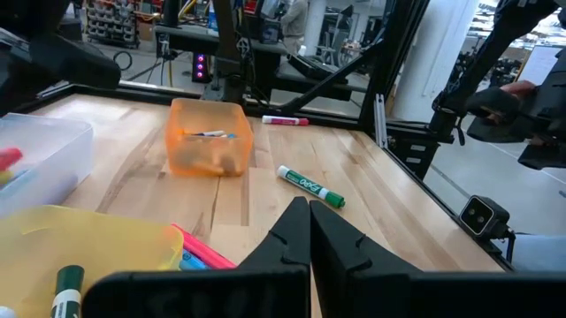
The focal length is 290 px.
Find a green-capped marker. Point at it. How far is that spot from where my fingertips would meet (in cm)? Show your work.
Where the fingertips would meet: pixel (312, 211), depth ≈ 11.0 cm
Green-capped marker: pixel (311, 186), depth ≈ 44.1 cm
Forward = object depth - fingertip depth = 44.1 - 11.0 = 33.1 cm
Right of the fingertips ≈ 3.0 cm
Down from the fingertips ≈ 2.0 cm
Straight-line distance = √(forward² + right² + down²) = √(33.1² + 3.0² + 2.0²) = 33.3 cm
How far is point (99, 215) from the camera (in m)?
0.235
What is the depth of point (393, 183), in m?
0.526
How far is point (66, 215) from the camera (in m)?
0.232
